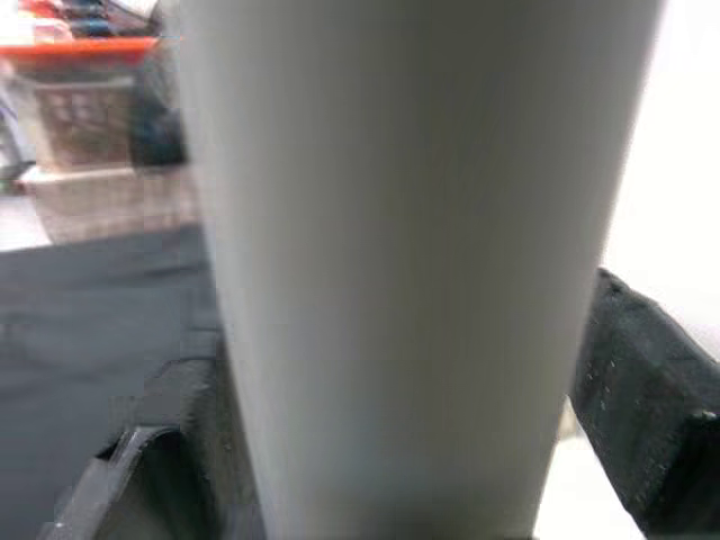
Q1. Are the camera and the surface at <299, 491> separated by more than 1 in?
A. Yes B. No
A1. A

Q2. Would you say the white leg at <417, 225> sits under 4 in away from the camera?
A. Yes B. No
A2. A

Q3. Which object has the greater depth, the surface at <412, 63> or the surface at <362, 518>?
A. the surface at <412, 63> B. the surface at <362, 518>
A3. B

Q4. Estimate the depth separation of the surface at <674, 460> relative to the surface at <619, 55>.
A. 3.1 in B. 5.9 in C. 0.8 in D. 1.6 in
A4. C

